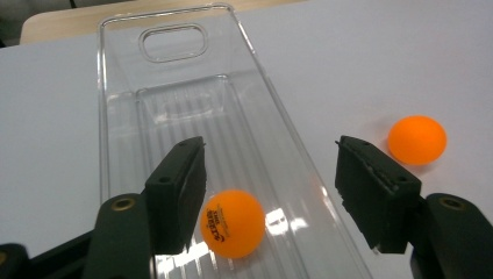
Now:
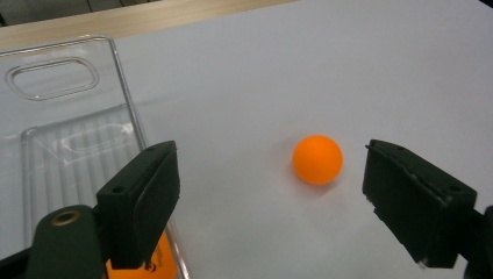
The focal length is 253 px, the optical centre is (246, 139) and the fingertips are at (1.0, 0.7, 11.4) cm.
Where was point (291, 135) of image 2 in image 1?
[389, 114]
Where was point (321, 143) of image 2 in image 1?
[423, 124]
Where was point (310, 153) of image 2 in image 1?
[409, 133]
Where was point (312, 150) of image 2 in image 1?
[412, 130]
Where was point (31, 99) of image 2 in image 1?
[151, 61]
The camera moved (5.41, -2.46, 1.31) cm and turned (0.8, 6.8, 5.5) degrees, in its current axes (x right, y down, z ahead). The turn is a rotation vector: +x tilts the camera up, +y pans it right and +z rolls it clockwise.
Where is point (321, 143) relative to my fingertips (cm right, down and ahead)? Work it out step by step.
Same point in image 1: (423, 124)
Lens distortion: small
With the camera's turn undone = (423, 124) rotated by (-0.8, -6.8, -5.5) degrees = (380, 114)
Shift in x = 380 - 321 = 59 px
Pixels from centre = 380 - 246 = 134 px
Depth = (focal length · move right - pixels from centre · move ahead) / shift = (253 · 5.41 - 134 · 1.31) / 59 = (1368.73 - 175.54) / 59 = 1193.19 / 59 = 20.2 cm
Right of the camera = (x - centre x) · depth / focal length = (321 - 246) · 20.2 / 253 = 6.0 cm
Down from the camera = (y - centre y) · depth / focal length = (143 - 139) · 20.2 / 253 = 0.3 cm
From the fingertips = (right, down, depth) - fingertips = (6.0, 0.3, 20.2) - (1.0, 0.7, 11.4) = (5.0, -0.4, 8.8) cm
Would closing now pinch that exact spot? no
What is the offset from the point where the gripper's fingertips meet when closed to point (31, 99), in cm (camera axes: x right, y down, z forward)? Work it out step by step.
Same point in image 1: (151, 61)
Lens distortion: small
With the camera's turn undone = (151, 61) rotated by (-0.8, -6.8, -5.5) degrees = (108, 72)
Shift in x = 108 - 31 = 77 px
Pixels from centre = 108 - 246 = -138 px
Depth = (focal length · move right - pixels from centre · move ahead) / shift = (253 · 5.41 - (-138) · 1.31) / 77 = (1368.73 - (-180.78)) / 77 = 1549.51 / 77 = 20.1 cm
Right of the camera = (x - centre x) · depth / focal length = (31 - 246) · 20.1 / 253 = -17.1 cm
Down from the camera = (y - centre y) · depth / focal length = (99 - 139) · 20.1 / 253 = -3.2 cm
From the fingertips = (right, down, depth) - fingertips = (-17.1, -3.2, 20.1) - (1.0, 0.7, 11.4) = (-18.1, -3.9, 8.7) cm
Would closing now pinch that exact spot? no
